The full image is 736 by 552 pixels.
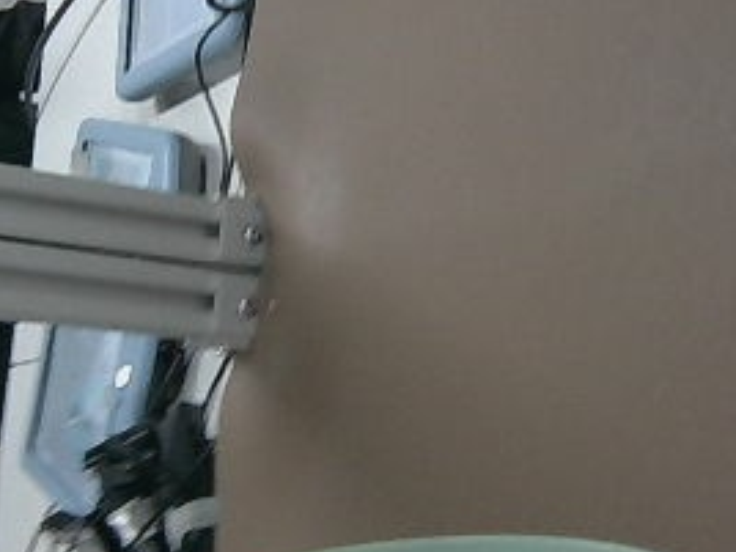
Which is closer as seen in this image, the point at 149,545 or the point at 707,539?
the point at 707,539

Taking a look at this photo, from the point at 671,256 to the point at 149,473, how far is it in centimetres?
52.6

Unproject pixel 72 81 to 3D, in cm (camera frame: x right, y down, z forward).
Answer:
(-28.9, -19.1, 124.0)

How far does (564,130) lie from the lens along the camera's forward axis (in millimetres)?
429

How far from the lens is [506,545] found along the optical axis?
180 millimetres

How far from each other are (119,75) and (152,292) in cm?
48.3

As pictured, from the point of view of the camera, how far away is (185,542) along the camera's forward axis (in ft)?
2.610

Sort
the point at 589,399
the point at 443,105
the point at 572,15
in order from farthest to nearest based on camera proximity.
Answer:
the point at 443,105 → the point at 572,15 → the point at 589,399

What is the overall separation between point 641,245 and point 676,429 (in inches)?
2.26

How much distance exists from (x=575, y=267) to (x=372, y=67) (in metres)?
0.164

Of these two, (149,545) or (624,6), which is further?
(149,545)

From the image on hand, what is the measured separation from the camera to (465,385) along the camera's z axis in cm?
45.9

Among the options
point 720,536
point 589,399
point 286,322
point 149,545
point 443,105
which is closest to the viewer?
point 720,536

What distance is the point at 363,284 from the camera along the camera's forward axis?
524mm

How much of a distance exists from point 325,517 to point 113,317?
128 millimetres

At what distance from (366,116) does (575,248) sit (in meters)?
0.149

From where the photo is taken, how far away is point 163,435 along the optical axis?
834 mm

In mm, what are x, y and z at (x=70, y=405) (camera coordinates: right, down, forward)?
(-232, 100, 1003)

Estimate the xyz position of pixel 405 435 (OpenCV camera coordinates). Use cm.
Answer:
(1.4, 6.0, 48.6)

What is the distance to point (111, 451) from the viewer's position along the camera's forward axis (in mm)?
849

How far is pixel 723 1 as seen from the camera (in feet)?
1.224

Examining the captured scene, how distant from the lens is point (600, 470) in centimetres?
39.6

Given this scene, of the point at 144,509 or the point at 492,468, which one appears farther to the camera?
the point at 144,509
